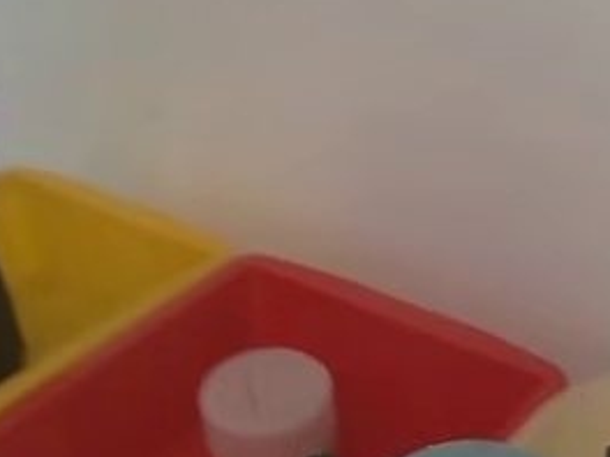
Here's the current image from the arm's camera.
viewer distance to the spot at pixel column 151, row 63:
21.4 in.
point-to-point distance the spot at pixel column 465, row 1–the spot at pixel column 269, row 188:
6.8 in.
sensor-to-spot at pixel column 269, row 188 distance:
20.6 in.
